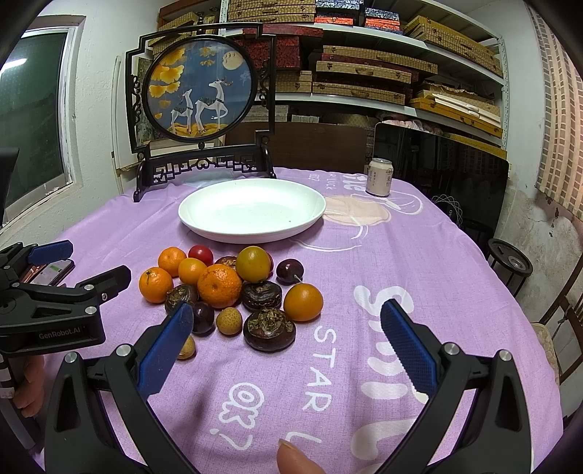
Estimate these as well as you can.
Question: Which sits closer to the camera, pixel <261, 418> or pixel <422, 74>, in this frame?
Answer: Measured from the camera, the closer of pixel <261, 418> and pixel <422, 74> is pixel <261, 418>.

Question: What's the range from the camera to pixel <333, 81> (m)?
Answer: Pixel <333, 81> has a depth from the camera of 1.024 m.

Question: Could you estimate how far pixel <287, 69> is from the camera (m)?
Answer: In camera coordinates, pixel <287, 69> has a depth of 0.969 m.

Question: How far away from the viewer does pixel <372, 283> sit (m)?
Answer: Pixel <372, 283> appears at a camera distance of 0.254 m.

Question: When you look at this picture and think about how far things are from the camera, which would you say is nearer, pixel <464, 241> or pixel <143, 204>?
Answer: Out of pixel <464, 241> and pixel <143, 204>, closest to the camera is pixel <464, 241>.

